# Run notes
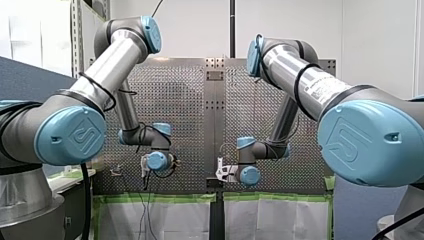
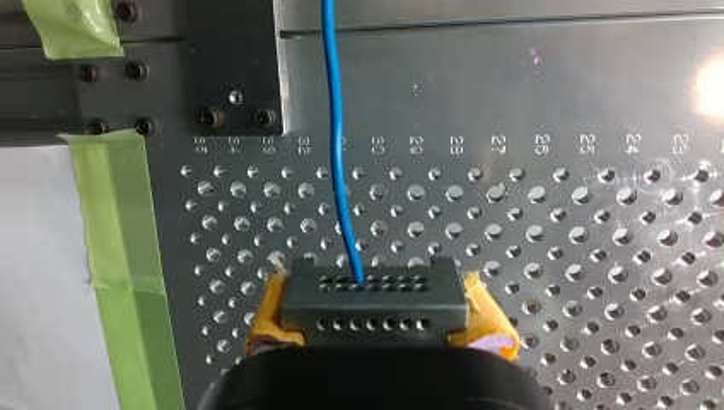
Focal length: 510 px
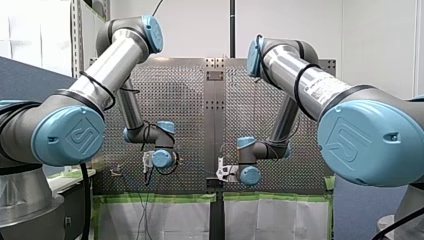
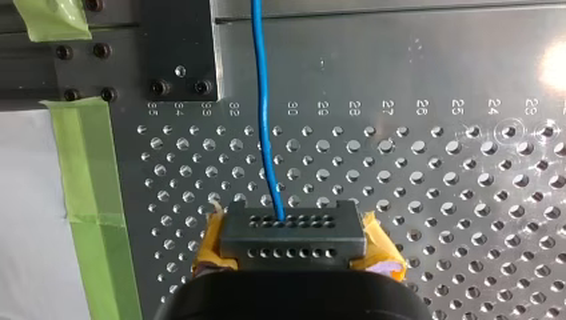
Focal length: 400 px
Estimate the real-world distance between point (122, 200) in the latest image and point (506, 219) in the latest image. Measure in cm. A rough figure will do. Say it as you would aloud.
Twenty-seven centimetres
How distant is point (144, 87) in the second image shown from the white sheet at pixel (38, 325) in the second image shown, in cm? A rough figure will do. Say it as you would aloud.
Nineteen centimetres
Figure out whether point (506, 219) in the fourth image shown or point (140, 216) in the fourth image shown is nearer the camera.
Point (506, 219) in the fourth image shown
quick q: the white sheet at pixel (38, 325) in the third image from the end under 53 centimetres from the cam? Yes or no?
Yes
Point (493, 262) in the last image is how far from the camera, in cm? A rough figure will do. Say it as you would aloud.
Twenty-six centimetres
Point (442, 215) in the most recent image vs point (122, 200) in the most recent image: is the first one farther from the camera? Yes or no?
No
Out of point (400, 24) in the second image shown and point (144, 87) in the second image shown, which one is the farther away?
Point (144, 87) in the second image shown
